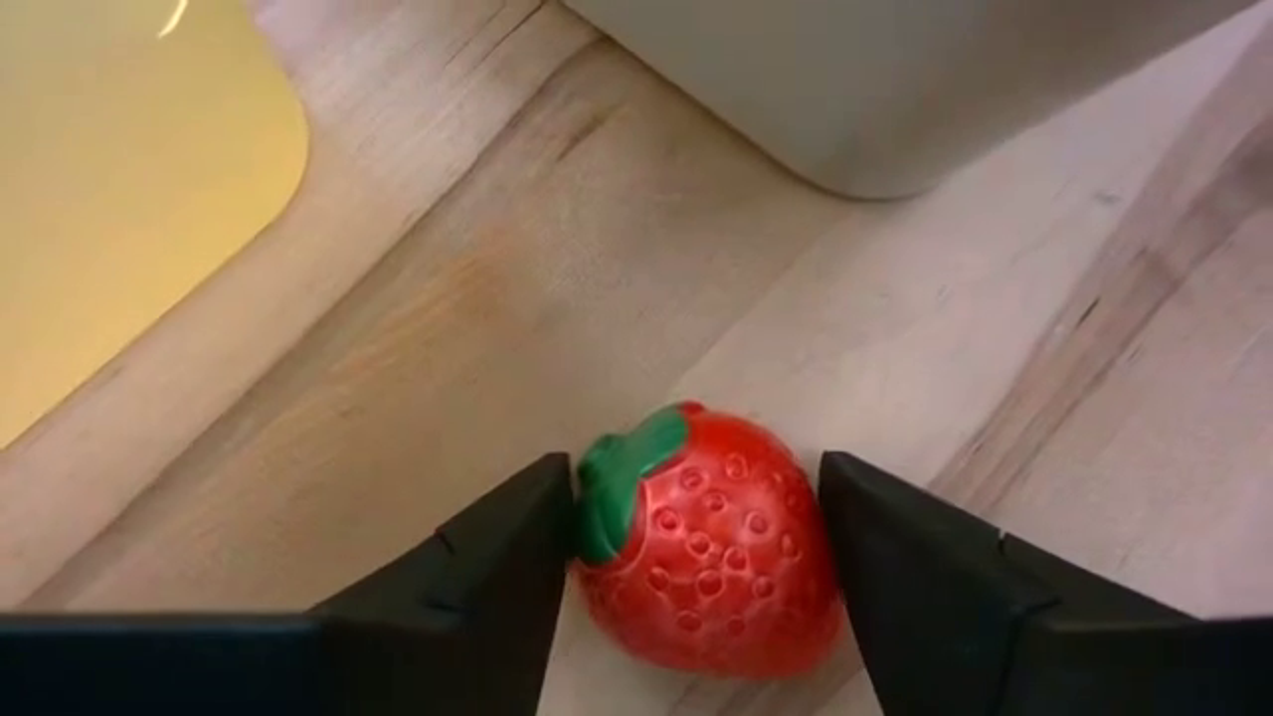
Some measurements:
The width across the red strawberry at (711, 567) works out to 37 mm.
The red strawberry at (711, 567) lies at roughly 90 mm from the camera.
